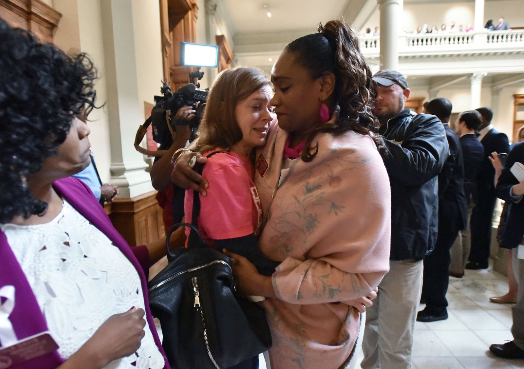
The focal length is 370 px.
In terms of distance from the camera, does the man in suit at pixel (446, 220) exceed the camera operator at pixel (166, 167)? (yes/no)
yes
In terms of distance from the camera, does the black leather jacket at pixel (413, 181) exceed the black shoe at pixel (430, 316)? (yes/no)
no
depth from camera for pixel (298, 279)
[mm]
1124 mm
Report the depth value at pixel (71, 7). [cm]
215.2 cm
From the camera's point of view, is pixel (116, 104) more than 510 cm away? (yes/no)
no
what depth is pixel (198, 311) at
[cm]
110.5 cm
